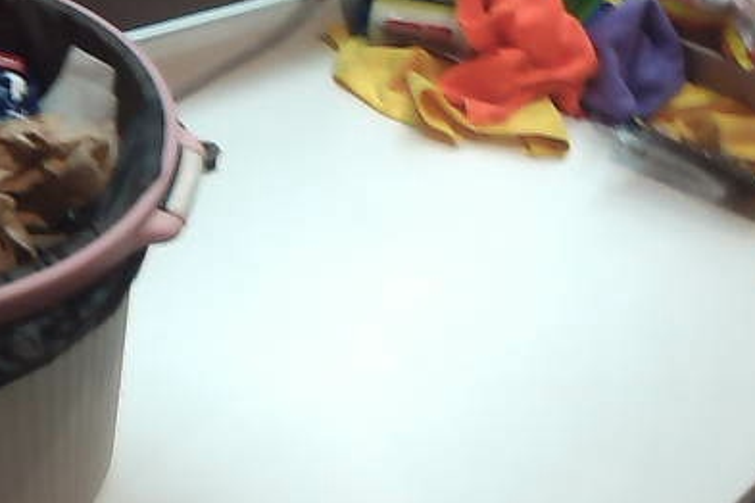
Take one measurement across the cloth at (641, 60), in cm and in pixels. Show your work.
Actual size ≈ 8.8 cm
Endpoints: (600, 60), (682, 60)
Size in pixels = 682 - 600 = 82 px
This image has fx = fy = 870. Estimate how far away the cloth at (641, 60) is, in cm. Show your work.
Distance from the camera = focal length × actual size / size in pixels = 870 × 8.8 / 82 = 93.4 cm
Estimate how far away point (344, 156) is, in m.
0.830
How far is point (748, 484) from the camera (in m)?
0.645
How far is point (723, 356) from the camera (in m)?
0.731
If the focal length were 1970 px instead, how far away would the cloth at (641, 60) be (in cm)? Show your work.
Distance from the camera = focal length × actual size / size in pixels = 1970 × 8.8 / 82 = 211.4 cm
